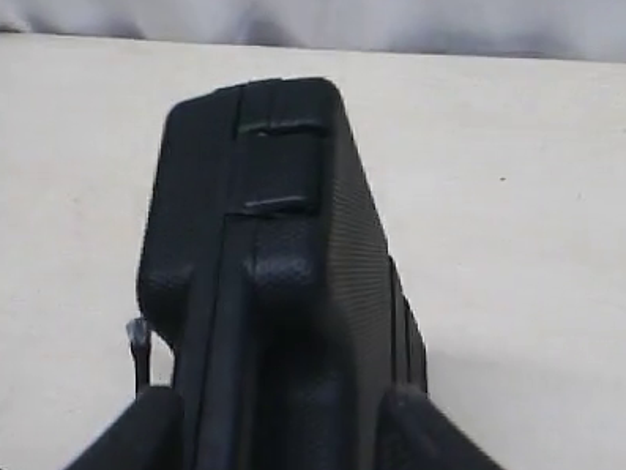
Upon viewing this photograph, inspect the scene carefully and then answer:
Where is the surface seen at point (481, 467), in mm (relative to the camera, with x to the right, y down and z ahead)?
(20, 27, 92)

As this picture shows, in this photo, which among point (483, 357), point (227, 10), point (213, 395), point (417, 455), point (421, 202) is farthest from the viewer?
point (227, 10)

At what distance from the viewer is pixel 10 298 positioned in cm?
49.4

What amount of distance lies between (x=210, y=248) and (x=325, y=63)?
41.5cm

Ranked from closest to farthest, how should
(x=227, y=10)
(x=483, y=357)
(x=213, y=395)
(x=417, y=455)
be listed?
(x=417, y=455) < (x=213, y=395) < (x=483, y=357) < (x=227, y=10)

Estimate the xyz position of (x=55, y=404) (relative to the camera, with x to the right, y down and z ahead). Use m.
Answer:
(-0.151, 0.099, 0.445)

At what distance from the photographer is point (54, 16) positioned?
2.060ft

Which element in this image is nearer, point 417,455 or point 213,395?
point 417,455

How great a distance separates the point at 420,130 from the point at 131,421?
40.6 cm

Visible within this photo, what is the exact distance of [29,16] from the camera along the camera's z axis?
638 millimetres

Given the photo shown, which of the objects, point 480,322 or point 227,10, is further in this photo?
point 227,10

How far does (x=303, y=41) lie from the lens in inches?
22.10

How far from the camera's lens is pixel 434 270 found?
1.421ft

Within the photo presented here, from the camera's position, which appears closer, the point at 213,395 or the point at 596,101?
the point at 213,395

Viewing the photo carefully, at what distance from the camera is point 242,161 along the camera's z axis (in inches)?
5.78

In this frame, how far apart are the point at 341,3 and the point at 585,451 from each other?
0.313 meters

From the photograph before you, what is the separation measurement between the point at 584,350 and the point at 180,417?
32.5 cm

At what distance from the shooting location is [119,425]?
9.7 cm

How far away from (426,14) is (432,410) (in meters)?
0.434

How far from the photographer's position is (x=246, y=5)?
0.551m

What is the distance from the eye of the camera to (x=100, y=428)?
0.430 metres

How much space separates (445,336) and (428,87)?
0.562ft

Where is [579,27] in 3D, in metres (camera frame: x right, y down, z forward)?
(0.155, -0.121, 0.477)
